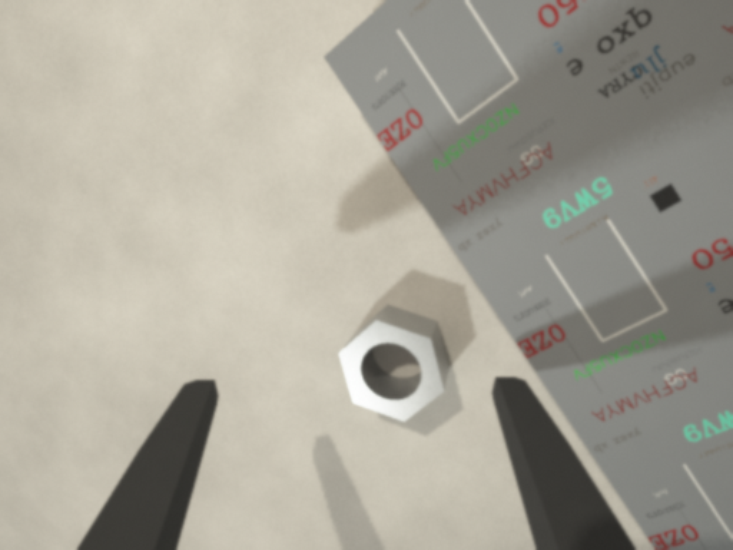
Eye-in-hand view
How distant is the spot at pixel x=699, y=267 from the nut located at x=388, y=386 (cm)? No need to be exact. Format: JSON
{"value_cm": 8}
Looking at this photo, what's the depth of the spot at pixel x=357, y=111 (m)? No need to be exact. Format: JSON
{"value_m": 0.13}
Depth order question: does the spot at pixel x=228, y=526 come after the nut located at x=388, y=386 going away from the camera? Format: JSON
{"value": true}
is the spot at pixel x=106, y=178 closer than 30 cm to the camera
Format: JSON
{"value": true}
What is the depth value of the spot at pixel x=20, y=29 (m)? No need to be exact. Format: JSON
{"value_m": 0.15}
